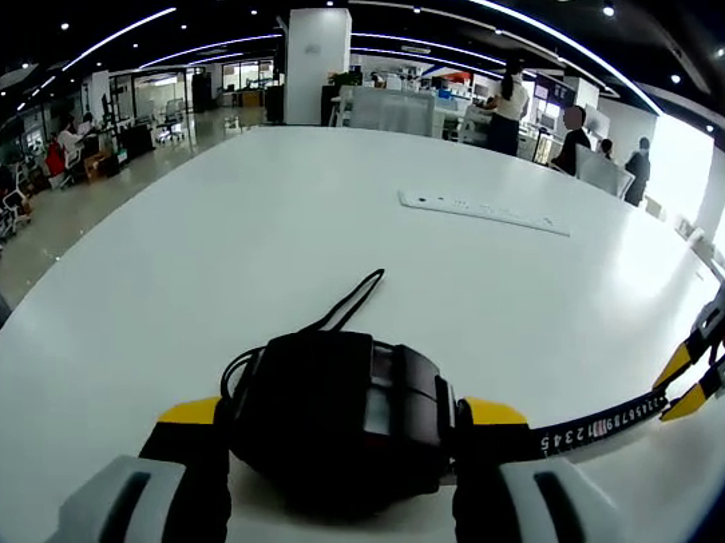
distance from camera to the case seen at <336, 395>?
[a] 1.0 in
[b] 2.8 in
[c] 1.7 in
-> b
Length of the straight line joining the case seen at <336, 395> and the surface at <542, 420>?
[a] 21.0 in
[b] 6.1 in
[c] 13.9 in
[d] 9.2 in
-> b
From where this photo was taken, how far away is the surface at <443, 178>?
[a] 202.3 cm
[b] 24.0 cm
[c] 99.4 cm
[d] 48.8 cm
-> d
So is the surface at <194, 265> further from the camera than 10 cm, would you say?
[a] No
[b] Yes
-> b
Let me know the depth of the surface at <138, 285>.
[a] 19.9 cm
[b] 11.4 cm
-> a
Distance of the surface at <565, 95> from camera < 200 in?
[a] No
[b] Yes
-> b
